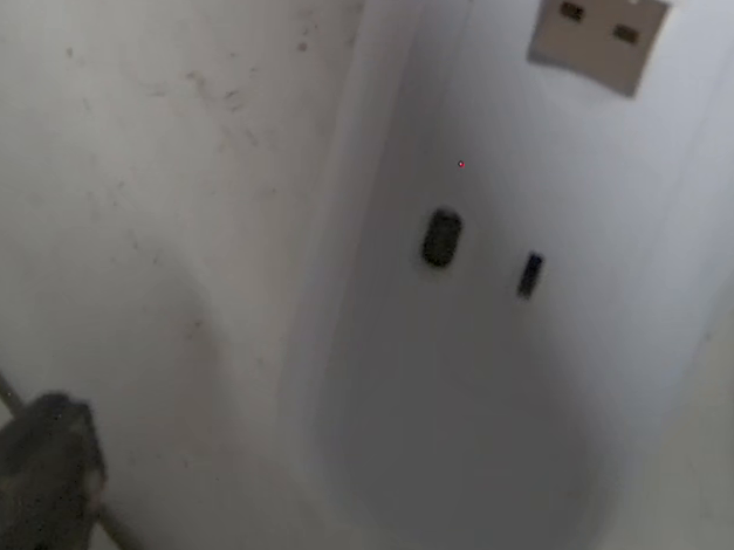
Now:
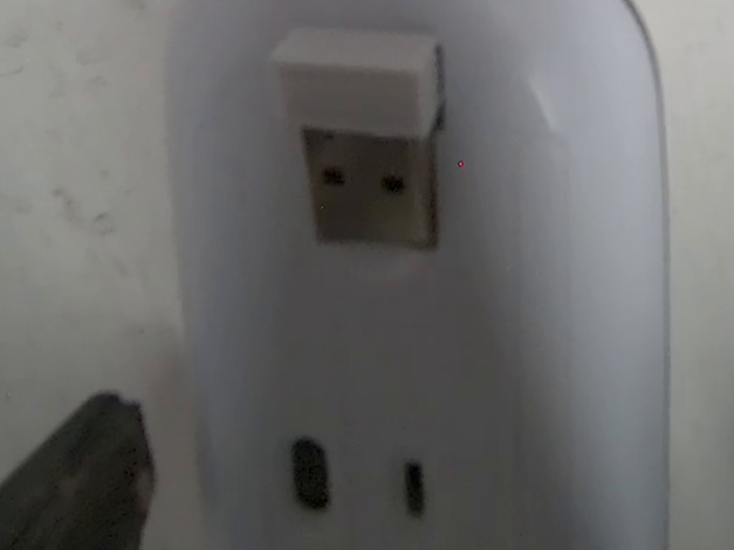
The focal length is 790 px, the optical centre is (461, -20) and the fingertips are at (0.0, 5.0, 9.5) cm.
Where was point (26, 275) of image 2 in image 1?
[165, 151]
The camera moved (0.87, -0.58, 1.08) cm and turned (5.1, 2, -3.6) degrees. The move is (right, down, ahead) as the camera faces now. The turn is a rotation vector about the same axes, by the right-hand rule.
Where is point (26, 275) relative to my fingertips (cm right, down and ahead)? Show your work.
Match in image 1: (165, 151)
Lens distortion: small
With the camera's turn undone = (165, 151) rotated by (-5.1, -2, 3.6) degrees = (113, 209)
Parallax in x = 113 − 26 = 87 px
Pixels from centre = 113 − 461 = -348 px
Depth = (focal length × move right − pixels from centre × move ahead) ÷ parallax = (790 × 0.87 − (-348) × 1.08) ÷ 87 = (687.3 − (-375.84)) ÷ 87 = 1063.14 ÷ 87 = 12.2 cm
Right of the camera ≈ -6.7 cm
Down from the camera ≈ 4.3 cm
Offset = (right, down, depth) − fingertips = (-6.7, 4.3, 12.2) − (0.0, 5.0, 9.5) = (-6.7, -0.7, 2.7) cm
Would closing now pinch that exact spot? no
